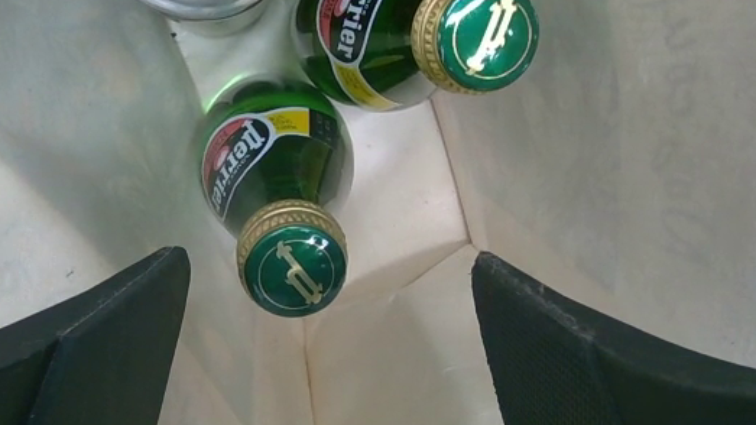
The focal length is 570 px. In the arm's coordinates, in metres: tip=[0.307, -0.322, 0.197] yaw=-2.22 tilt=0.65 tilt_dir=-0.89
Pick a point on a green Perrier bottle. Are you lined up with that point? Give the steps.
Green Perrier bottle: at (392, 28)
Where the gripper would land if it went straight down: (326, 260)
Error right in the image ~ 0.026 m
Error up in the image ~ 0.060 m
Image right, in the arm's axes = (cos(yaw), sin(yaw)) = (cos(-2.22), sin(-2.22)) = (-0.605, -0.797)
Image up, in the arm's axes = (-sin(yaw), cos(yaw)) = (0.797, -0.605)
Move = error right * image right + error up * image up = 0.026 * (-0.605, -0.797) + 0.060 * (0.797, -0.605) = (0.032, -0.057) m
Target = tip + move = (0.307, -0.322) + (0.032, -0.057) = (0.339, -0.379) m
Distance to move = sqrt(0.032**2 + (-0.057)**2) = 0.065 m
Lined up (within 0.02 m)? 0.065 >= 0.02, so no
